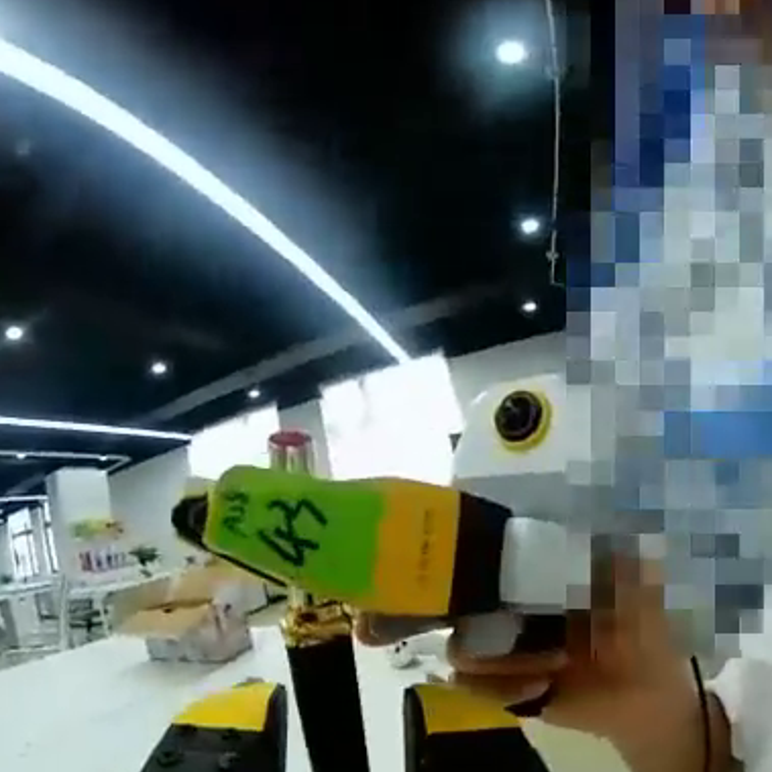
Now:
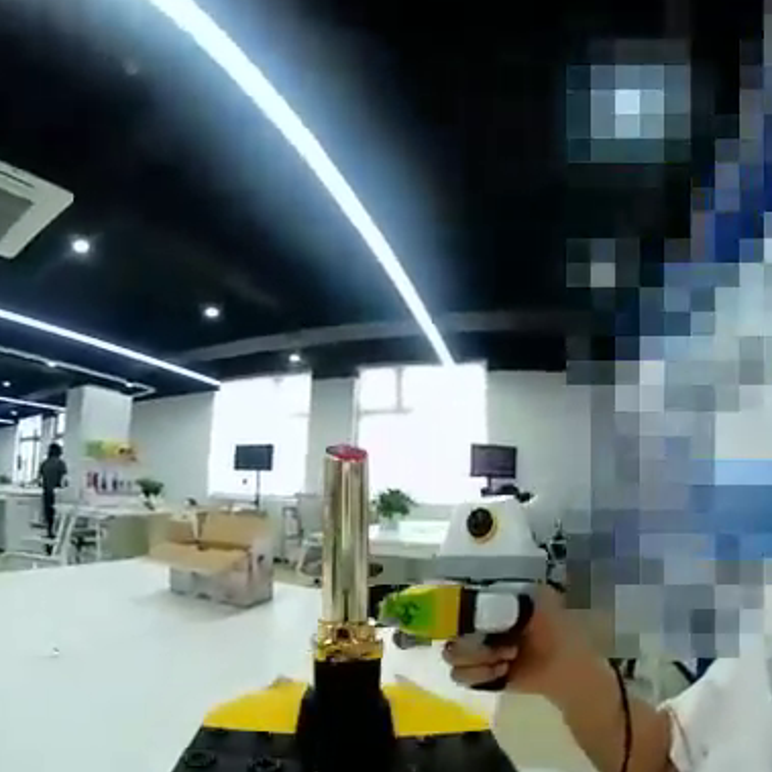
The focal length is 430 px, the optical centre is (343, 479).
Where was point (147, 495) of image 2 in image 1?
[144, 564]
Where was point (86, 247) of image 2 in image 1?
[19, 333]
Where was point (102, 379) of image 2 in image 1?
[75, 459]
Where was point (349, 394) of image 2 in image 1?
[317, 417]
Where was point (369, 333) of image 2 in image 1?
[319, 350]
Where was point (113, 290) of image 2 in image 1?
[59, 369]
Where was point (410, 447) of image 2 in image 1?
[389, 451]
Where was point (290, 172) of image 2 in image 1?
[195, 209]
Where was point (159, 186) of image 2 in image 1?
[74, 256]
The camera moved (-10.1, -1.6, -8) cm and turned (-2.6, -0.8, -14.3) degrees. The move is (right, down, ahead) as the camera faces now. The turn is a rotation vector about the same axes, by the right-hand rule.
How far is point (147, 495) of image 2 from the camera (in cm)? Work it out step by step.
In image 1: (144, 564)
Lens distortion: too large to triangulate
Depth by eye: about 458.1 cm
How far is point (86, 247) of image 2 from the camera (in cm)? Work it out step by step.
In image 1: (19, 333)
Lens distortion: too large to triangulate
Depth by eye: about 266.1 cm
